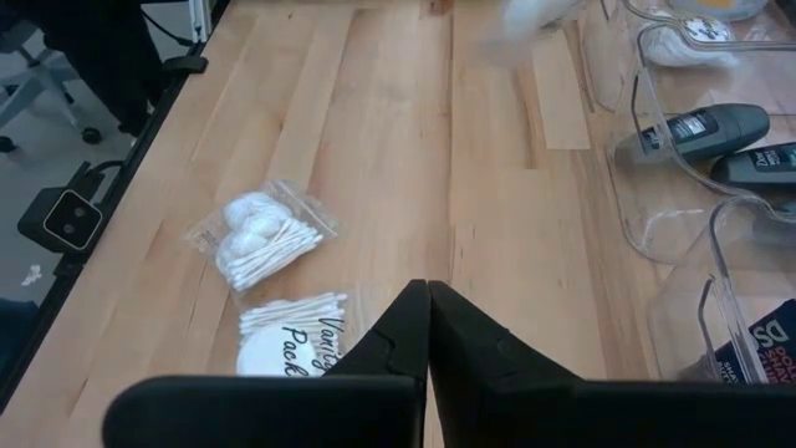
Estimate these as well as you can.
How wide is the white plastic packet seen at (275, 223), so I know how far to open the claw?
10.2 cm.

How far into the scene is the white plastic packet seen at (275, 223), counting from the camera?
34.4 cm.

